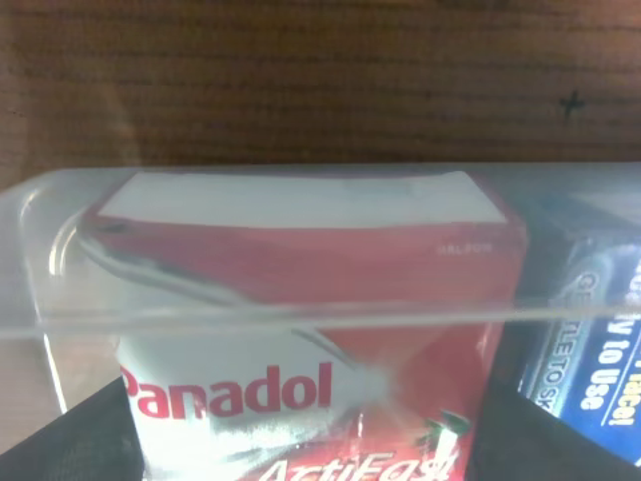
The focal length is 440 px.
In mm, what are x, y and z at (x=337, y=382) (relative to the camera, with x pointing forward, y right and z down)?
(71, 3, 23)

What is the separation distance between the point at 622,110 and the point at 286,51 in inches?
2.94

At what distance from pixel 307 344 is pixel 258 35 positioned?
58mm

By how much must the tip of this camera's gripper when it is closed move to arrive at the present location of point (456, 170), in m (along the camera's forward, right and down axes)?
(0.003, 0.037, -0.050)

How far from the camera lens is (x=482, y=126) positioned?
9.6cm

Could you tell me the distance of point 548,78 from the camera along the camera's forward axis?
0.306 feet

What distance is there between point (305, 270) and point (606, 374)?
7.1 centimetres

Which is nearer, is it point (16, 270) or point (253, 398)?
point (253, 398)

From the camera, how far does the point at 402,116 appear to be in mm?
93

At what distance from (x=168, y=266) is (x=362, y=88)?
5.2 cm

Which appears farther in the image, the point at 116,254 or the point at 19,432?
the point at 19,432

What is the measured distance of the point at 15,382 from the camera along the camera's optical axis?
0.355 ft

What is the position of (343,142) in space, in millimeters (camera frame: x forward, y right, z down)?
(93, 5, -21)

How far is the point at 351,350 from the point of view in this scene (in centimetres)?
7.0

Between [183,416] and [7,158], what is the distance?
0.211 feet

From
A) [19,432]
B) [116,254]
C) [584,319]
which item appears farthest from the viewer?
[19,432]

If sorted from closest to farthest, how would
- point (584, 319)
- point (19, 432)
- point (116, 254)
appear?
point (116, 254) < point (584, 319) < point (19, 432)

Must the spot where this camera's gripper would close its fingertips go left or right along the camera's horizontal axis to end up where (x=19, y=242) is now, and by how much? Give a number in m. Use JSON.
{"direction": "left", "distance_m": 0.060}

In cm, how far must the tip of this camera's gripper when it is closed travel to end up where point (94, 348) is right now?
5.2

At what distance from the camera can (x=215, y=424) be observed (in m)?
0.070

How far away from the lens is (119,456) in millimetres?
76

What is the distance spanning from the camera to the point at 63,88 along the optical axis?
0.082 m

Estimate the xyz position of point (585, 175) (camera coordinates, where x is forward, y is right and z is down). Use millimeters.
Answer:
(100, 59, -14)

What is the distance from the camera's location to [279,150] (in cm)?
9.2

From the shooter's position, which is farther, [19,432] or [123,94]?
[19,432]

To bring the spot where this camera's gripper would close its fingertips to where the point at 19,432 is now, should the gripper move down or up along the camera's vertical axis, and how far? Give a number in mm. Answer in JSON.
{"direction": "down", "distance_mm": 20}

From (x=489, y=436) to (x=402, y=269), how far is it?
1.48 inches
